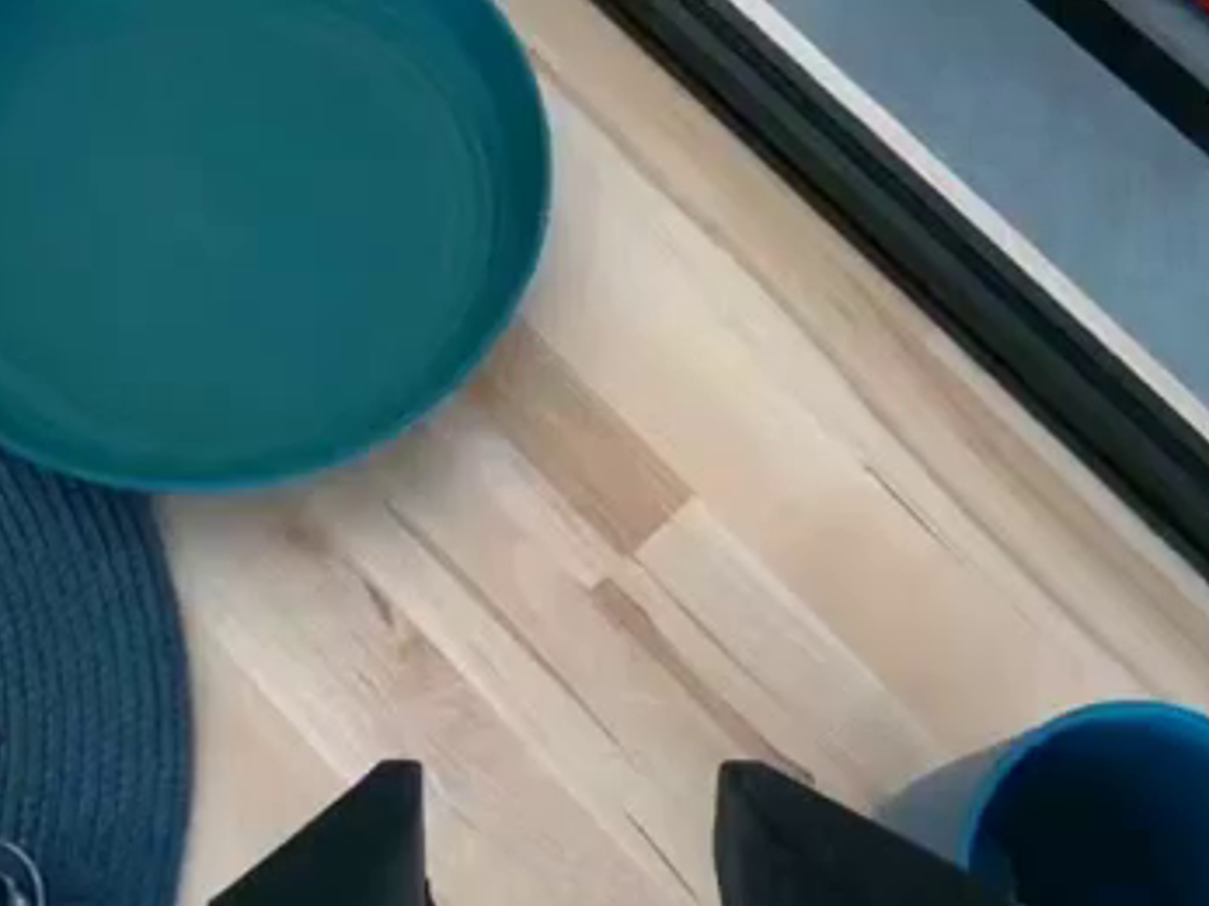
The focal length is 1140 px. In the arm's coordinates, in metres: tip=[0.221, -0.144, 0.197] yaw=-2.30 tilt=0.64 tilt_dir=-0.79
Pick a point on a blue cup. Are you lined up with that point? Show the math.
Blue cup: at (1172, 876)
Where the gripper would land if it went straight down: (478, 902)
Gap right in the picture ≈ 0.160 m
Gap up in the picture ≈ 0.004 m
Picture right, in the arm's axes = (cos(yaw), sin(yaw)) = (cos(-2.30), sin(-2.30)) = (-0.666, -0.746)
Picture up, in the arm's axes = (-sin(yaw), cos(yaw)) = (0.746, -0.666)
Move = gap right · picture right + gap up · picture up = 0.160 · (-0.666, -0.746) + 0.004 · (0.746, -0.666) = (-0.104, -0.122) m
Target = tip + move = (0.221, -0.144) + (-0.104, -0.122) = (0.117, -0.266) m
Distance to move = √((-0.104)² + (-0.122)²) = 0.160 m
Lined up (within 0.02 m)? 0.160 ≥ 0.02, so no
